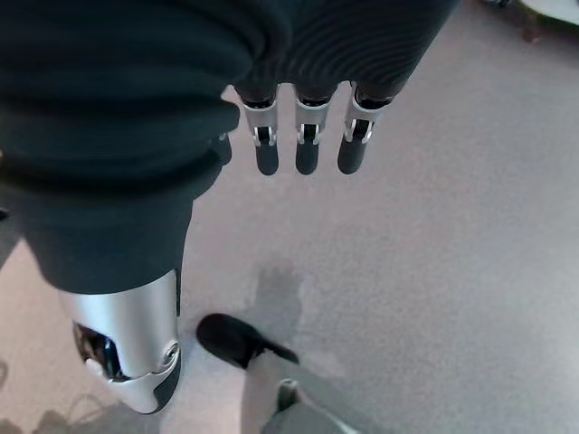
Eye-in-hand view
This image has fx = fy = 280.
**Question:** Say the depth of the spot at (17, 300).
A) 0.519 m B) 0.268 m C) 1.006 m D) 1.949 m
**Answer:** A)

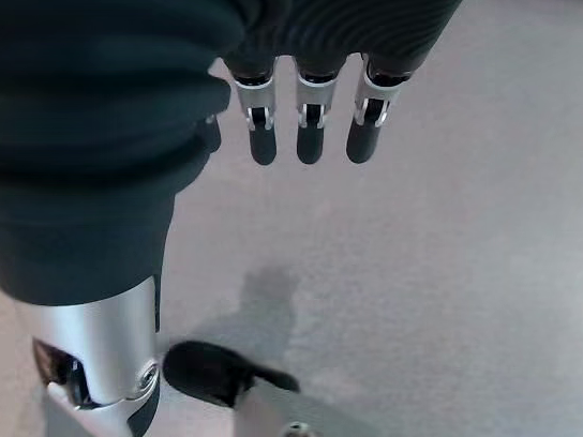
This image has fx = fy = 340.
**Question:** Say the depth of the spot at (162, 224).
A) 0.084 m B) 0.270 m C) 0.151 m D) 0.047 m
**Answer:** A)

